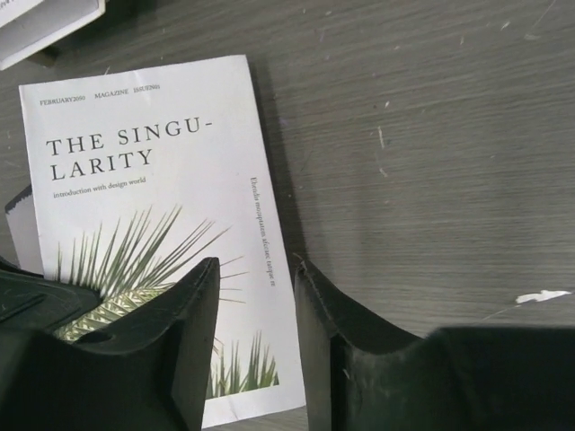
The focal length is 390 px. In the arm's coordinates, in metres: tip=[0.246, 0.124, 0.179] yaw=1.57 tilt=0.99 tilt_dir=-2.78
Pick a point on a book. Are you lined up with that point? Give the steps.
Book: pixel (152, 188)
Going straight down, the gripper lands at: (363, 248)
Gap right in the picture ≈ -0.138 m
Gap up in the picture ≈ 0.047 m
Picture right, in the arm's axes = (cos(yaw), sin(yaw)) = (cos(1.57), sin(1.57)) = (0.001, 1.000)
Picture up, in the arm's axes = (-sin(yaw), cos(yaw)) = (-1.000, 0.001)
Move = gap right × picture right + gap up × picture up = -0.138 × (0.001, 1.000) + 0.047 × (-1.000, 0.001) = (-0.047, -0.138) m
Target = tip + move = (0.246, 0.124) + (-0.047, -0.138) = (0.199, -0.014) m
Distance to move = √((-0.047)² + (-0.138)²) = 0.146 m
Lined up (within 0.02 m)? 0.146 ≥ 0.02, so no
